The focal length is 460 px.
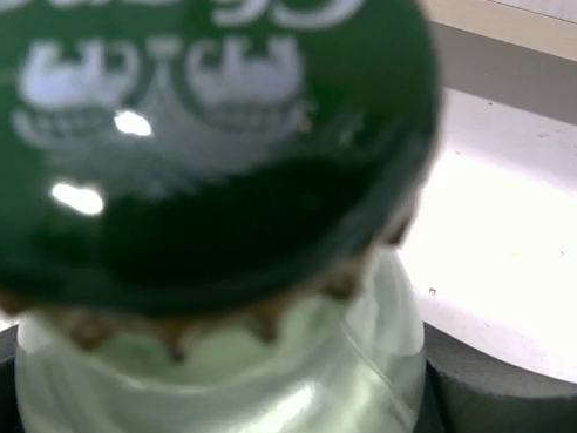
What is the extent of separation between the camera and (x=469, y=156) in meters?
0.234

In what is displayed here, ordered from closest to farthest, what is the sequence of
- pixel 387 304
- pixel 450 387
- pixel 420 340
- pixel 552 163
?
pixel 450 387
pixel 420 340
pixel 387 304
pixel 552 163

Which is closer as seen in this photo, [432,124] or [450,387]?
[450,387]

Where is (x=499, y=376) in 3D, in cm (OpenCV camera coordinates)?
(3.5, 2.7, 7.8)

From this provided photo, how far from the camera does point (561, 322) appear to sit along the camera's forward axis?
197mm

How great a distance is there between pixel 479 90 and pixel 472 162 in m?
0.049

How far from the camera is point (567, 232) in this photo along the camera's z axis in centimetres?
21.8

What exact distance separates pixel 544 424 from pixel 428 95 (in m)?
0.227

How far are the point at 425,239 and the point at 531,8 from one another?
0.101 meters

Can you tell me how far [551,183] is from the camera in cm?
23.1

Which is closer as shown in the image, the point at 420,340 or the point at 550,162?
the point at 420,340

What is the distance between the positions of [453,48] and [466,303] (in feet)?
0.496

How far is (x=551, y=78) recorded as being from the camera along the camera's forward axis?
0.869 ft

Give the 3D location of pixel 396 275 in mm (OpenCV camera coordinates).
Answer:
(46, 25, 199)

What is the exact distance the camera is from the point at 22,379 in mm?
66

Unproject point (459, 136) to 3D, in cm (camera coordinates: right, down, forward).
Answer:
(8.6, -4.0, 23.9)

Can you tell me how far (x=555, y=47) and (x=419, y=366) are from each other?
17.4 centimetres

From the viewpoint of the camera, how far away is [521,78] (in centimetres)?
26.3

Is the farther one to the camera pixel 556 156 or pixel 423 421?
pixel 556 156

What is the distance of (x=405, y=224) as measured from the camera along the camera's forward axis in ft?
0.700

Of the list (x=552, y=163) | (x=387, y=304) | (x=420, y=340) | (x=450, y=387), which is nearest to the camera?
(x=450, y=387)

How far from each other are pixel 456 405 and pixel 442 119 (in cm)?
21.0

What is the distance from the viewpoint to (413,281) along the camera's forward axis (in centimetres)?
19.9
